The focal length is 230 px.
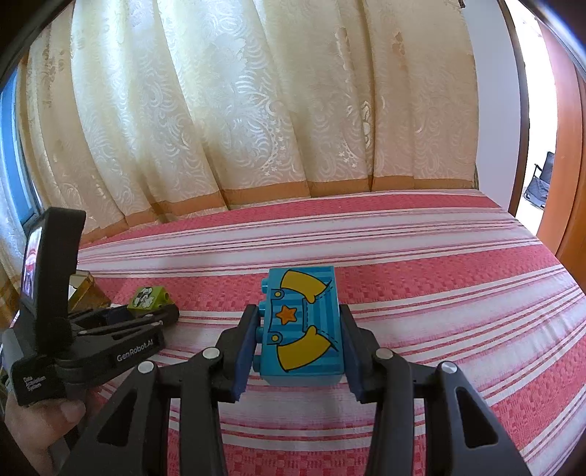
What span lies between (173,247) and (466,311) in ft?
1.271

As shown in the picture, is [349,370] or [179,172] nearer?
[349,370]

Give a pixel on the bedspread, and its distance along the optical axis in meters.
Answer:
(439, 293), 0.179 meters

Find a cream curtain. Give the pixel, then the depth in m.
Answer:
[256, 110], 0.287 m

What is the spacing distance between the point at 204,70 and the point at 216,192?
0.222m

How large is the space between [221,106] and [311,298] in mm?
328

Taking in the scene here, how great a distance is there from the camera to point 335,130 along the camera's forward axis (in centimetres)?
31.7

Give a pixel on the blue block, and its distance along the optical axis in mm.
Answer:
(301, 326), 106 mm

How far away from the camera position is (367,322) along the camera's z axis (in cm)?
17.2

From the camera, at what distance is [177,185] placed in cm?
35.8

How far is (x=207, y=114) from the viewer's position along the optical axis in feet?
0.968

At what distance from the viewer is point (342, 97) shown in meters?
0.278

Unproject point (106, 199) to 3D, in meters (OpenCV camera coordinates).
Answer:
(-0.416, -0.115, 0.354)

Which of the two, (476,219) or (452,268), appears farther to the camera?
(476,219)

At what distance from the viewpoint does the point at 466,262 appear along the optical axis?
0.205 meters

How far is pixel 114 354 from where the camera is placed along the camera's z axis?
0.087m

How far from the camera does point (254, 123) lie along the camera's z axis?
302 millimetres

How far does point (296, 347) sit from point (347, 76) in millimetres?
350

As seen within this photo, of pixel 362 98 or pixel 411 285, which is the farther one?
pixel 362 98

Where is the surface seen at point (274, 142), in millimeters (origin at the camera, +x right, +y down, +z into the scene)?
(-33, -172, 324)
